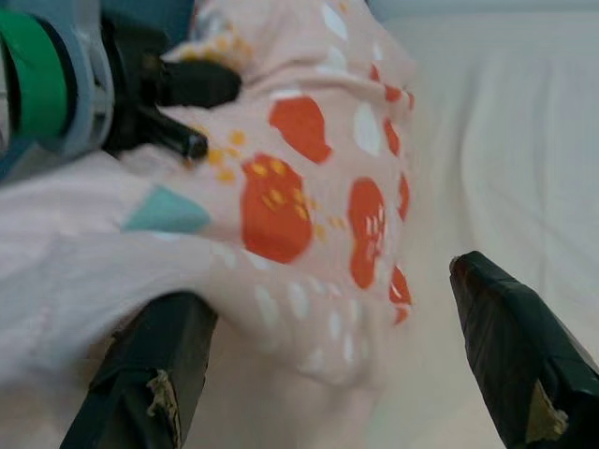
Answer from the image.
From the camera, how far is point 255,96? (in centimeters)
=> 26.5 centimeters
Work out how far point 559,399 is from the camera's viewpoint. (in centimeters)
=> 6.1 centimeters
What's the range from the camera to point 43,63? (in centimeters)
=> 16.6 centimeters
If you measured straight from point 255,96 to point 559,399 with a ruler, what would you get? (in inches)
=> 9.6 inches
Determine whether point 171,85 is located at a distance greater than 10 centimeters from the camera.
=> yes
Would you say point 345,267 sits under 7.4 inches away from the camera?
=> no
